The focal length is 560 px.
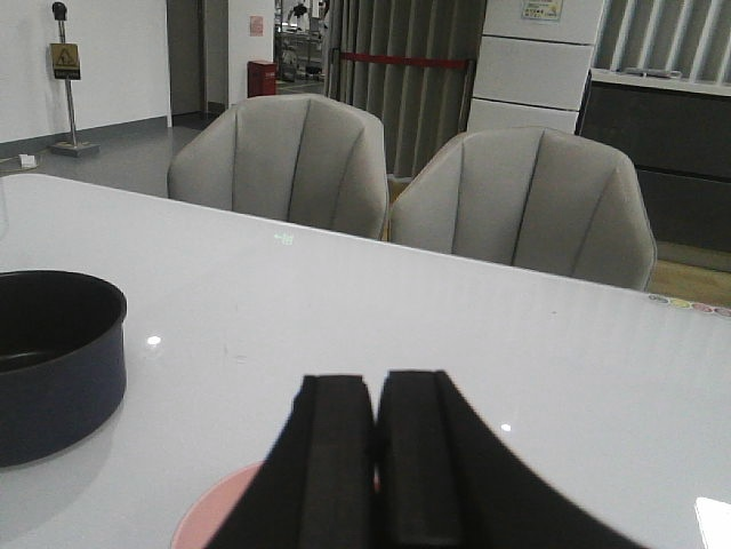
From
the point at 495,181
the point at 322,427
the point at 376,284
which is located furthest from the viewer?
the point at 495,181

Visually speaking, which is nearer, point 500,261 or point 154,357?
point 154,357

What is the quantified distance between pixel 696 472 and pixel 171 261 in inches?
25.23

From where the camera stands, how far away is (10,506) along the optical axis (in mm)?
380

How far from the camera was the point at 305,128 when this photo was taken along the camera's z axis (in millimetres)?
1191

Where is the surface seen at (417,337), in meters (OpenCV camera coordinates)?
(0.053, 0.085, 0.629)

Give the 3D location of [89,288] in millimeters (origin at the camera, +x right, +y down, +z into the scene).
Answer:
(-249, 23, 501)

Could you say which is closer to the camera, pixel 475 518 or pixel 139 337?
pixel 475 518

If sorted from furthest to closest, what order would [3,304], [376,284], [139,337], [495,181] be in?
[495,181]
[376,284]
[139,337]
[3,304]

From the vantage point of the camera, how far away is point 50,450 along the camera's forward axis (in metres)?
0.421

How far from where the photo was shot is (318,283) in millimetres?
738

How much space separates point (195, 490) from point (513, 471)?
378mm

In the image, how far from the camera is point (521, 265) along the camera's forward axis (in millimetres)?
1087

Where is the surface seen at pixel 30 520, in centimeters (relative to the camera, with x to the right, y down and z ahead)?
(-22.4, 17.0, 37.1)

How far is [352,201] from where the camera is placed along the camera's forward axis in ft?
3.618

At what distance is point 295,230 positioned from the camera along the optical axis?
90.7 centimetres

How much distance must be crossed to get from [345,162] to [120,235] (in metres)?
0.467

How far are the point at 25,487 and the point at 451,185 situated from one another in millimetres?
854

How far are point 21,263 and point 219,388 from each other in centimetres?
38.6

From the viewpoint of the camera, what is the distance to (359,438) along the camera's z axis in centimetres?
9.5

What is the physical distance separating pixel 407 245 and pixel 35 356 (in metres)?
0.671

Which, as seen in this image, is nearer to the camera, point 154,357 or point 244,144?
point 154,357

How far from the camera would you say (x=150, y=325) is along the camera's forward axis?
23.84 inches
